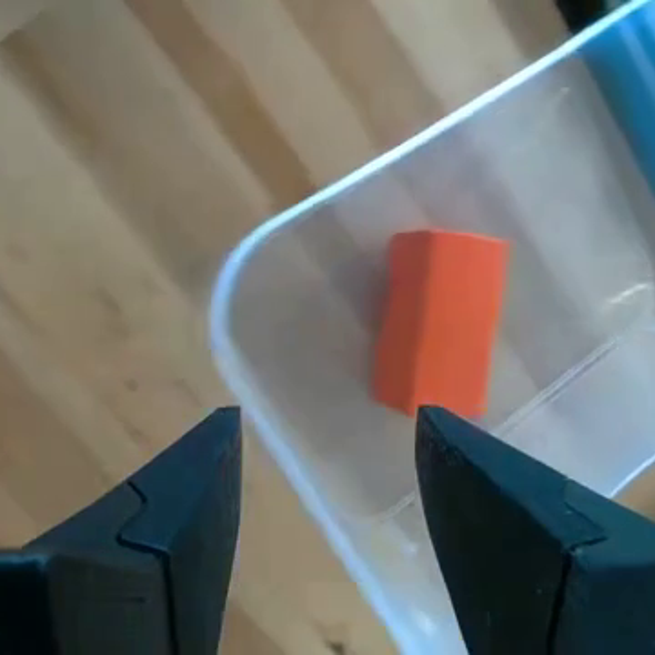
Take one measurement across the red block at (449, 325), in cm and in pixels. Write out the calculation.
Real span ~ 4.0 cm
Endpoints: (379, 316), (498, 332)
Span in the image = sqrt((498 - 379)**2 + (332 - 316)**2) = 120 px
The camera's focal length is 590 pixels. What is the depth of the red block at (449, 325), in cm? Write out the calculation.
Depth = focal length * real span / span in the image = 590 * 4.0 / 120 = 19.7 cm
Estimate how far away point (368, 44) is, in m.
0.21
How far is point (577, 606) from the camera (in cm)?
6.0
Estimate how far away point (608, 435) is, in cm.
26.4
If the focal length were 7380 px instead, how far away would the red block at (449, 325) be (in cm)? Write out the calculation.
Depth = focal length * real span / span in the image = 7380 * 4.0 / 120 = 246.0 cm
